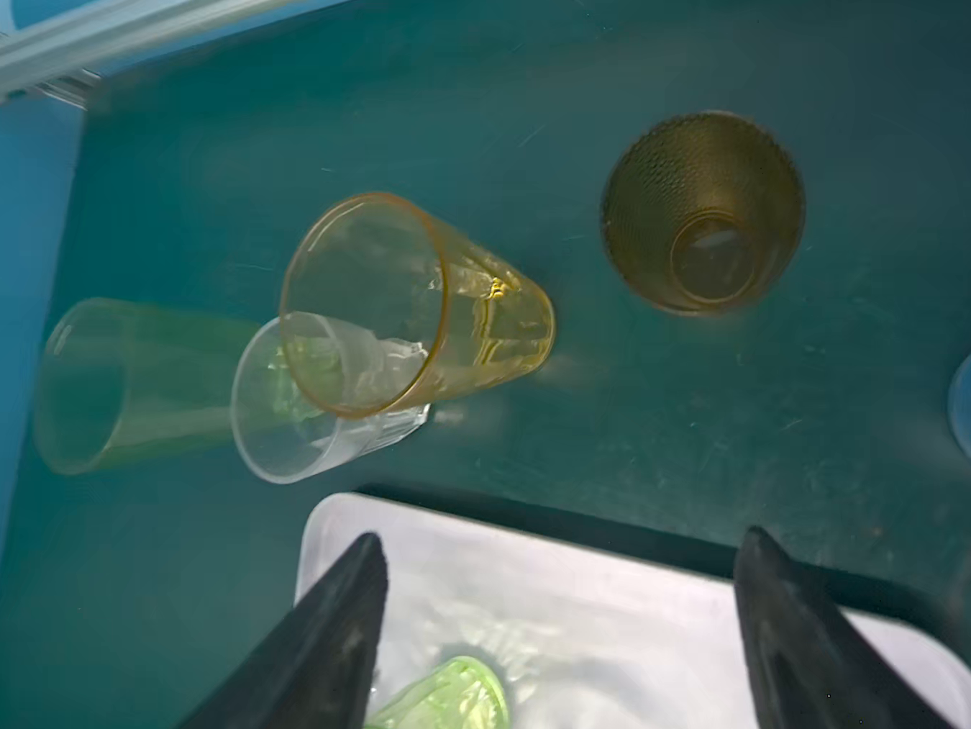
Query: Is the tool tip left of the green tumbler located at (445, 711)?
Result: Nope
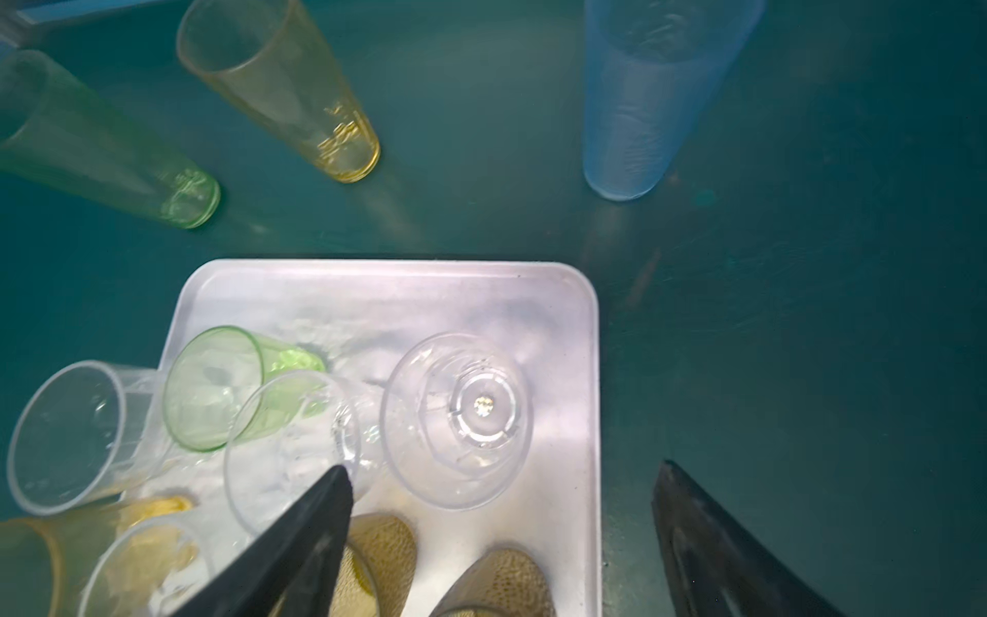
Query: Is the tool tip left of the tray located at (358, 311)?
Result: Nope
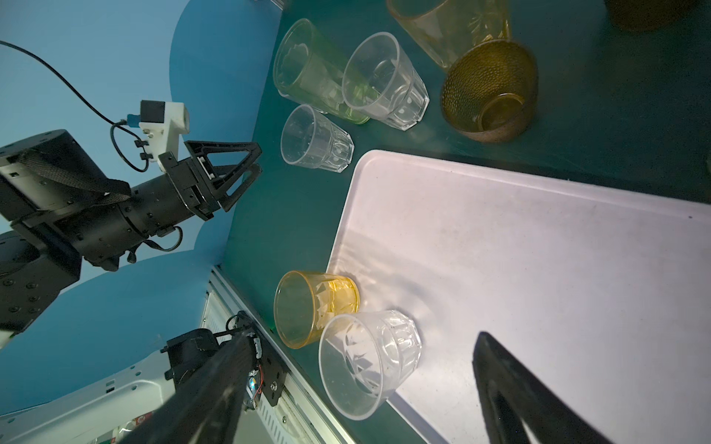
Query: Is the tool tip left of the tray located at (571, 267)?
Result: Yep
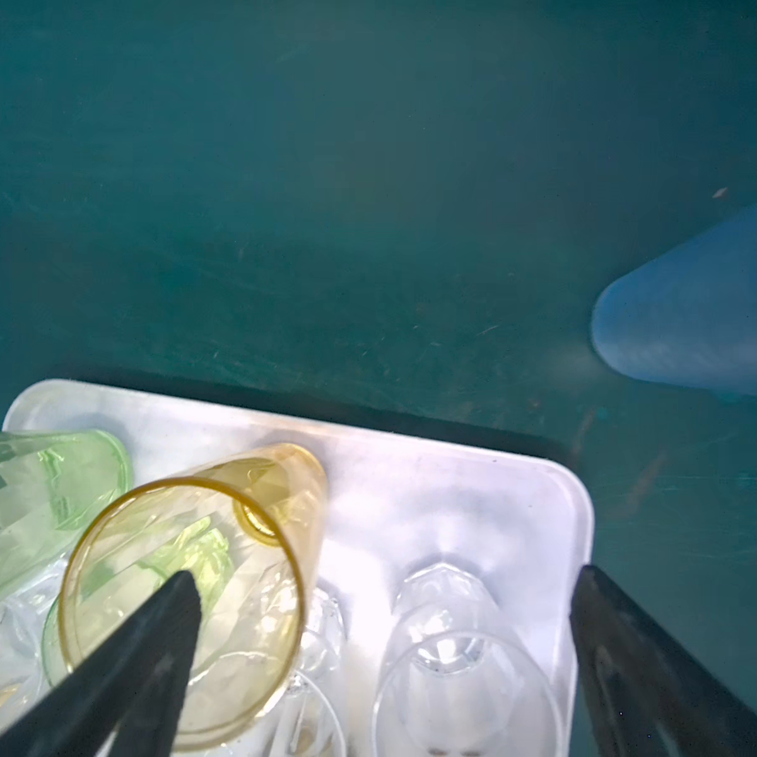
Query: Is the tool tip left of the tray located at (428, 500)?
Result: Yep
